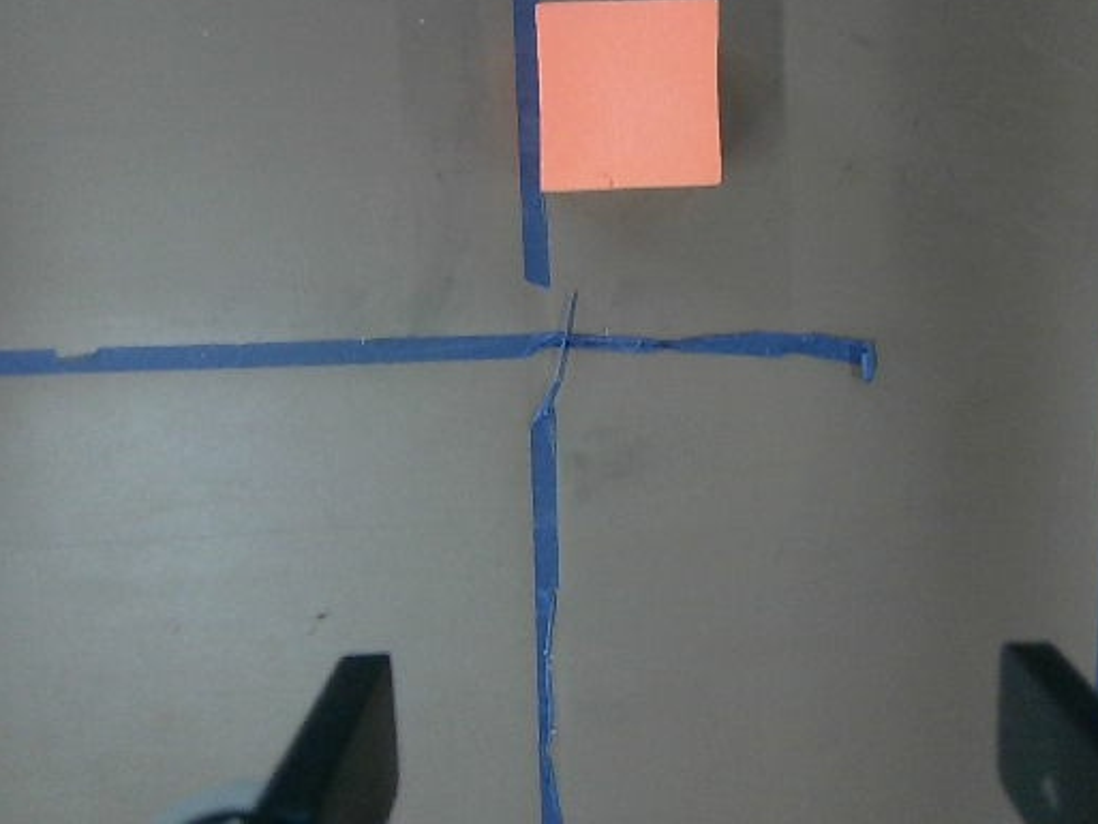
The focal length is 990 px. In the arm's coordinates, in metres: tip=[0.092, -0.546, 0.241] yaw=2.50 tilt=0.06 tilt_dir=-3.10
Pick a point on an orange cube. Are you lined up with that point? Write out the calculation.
Orange cube: at (628, 65)
Going straight down, the gripper lands at: (625, 415)
Gap right in the picture ≈ 0.001 m
Gap up in the picture ≈ 0.128 m
Picture right, in the arm's axes = (cos(yaw), sin(yaw)) = (cos(2.50), sin(2.50)) = (-0.801, 0.598)
Picture up, in the arm's axes = (-sin(yaw), cos(yaw)) = (-0.598, -0.801)
Move = gap right × picture right + gap up × picture up = 0.001 × (-0.801, 0.598) + 0.128 × (-0.598, -0.801) = (-0.077, -0.102) m
Target = tip + move = (0.092, -0.546) + (-0.077, -0.102) = (0.015, -0.648) m
Distance to move = √((-0.077)² + (-0.102)²) = 0.128 m
Lined up (within 0.02 m)? 0.128 ≥ 0.02, so no
